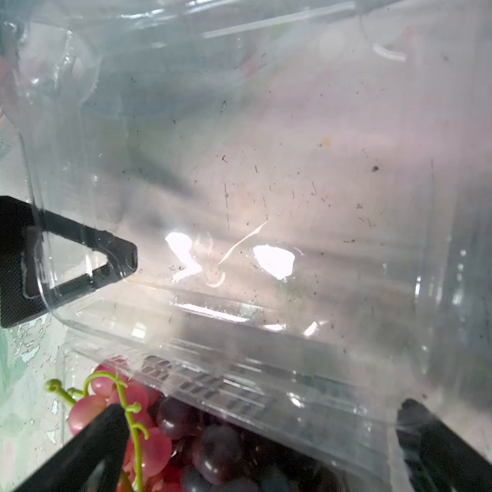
**Question:** Calculate the gripper-frame translation, excluding approach, that aligns the gripper with the container at (268, 139).
**Answer:** Shift 0.3 in right and 2.7 in up.

**Question:** Give the depth of the container at (268, 139) relative to the camera.
**Answer:** Roughly 7.2 in from the viewpoint.

